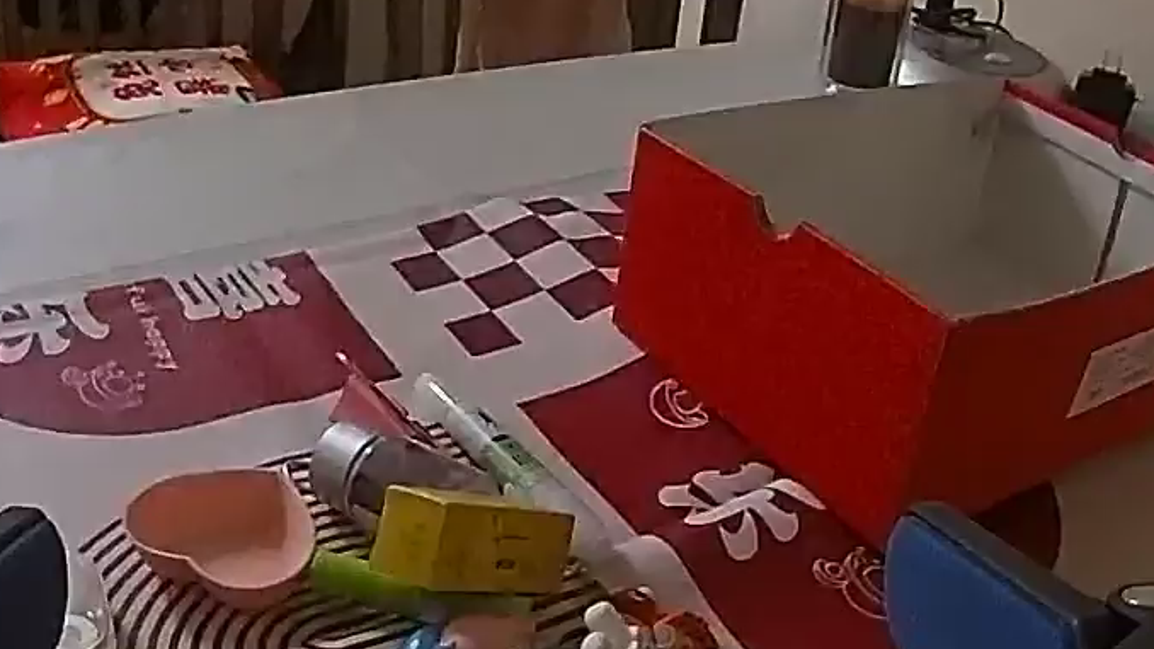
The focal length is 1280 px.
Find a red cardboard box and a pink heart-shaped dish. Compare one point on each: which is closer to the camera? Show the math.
Red cardboard box: at (936, 341), depth ≈ 43.9 cm
Pink heart-shaped dish: at (222, 528), depth ≈ 48.6 cm
Compare the depths: 43.9 < 48.6
Closer to the camera: red cardboard box
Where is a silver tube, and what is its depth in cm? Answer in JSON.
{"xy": [361, 455], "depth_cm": 48.7}
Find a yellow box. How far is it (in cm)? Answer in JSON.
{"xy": [468, 540], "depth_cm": 42.2}
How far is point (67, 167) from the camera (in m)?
0.772
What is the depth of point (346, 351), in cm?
61.4
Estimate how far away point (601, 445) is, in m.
0.562
